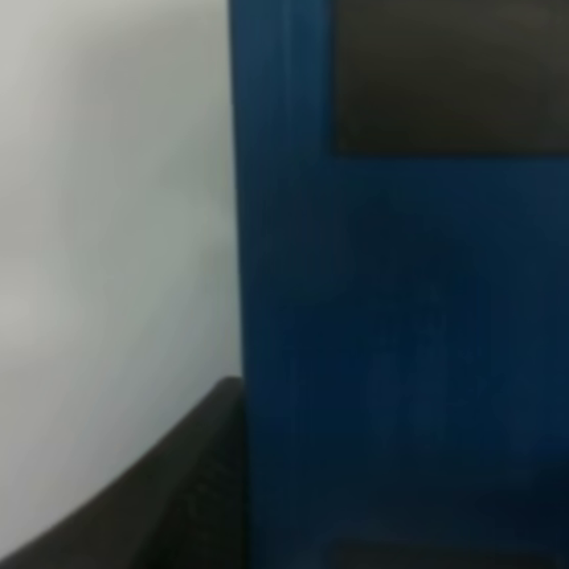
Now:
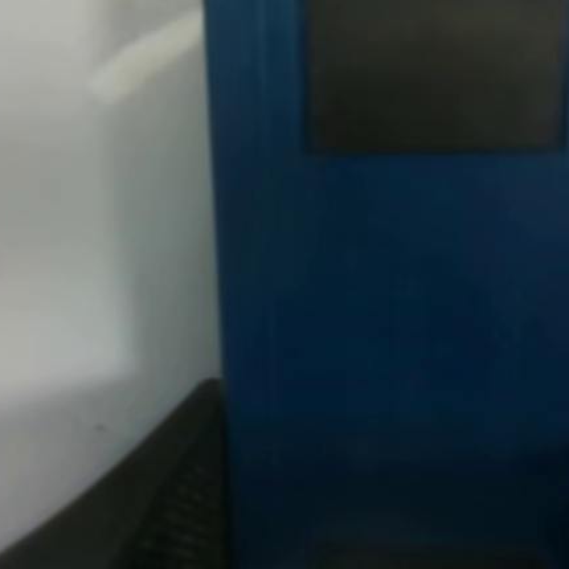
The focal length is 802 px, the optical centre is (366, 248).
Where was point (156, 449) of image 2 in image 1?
on the gripper
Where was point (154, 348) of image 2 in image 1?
out of view
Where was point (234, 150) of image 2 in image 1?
moved
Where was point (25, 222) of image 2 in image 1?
out of view
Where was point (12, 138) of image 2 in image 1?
out of view
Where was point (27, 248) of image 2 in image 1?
out of view
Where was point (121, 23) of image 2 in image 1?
out of view
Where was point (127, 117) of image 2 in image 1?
out of view
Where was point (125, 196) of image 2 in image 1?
out of view
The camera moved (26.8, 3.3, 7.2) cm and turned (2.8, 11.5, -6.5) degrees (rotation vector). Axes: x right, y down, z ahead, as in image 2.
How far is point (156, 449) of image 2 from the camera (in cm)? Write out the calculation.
Match in image 1: it moves with the camera, so can't triangulate
Depth: about 9.5 cm
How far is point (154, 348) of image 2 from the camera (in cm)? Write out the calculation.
Match in image 1: out of view, so can't triangulate
Depth: about 13.1 cm
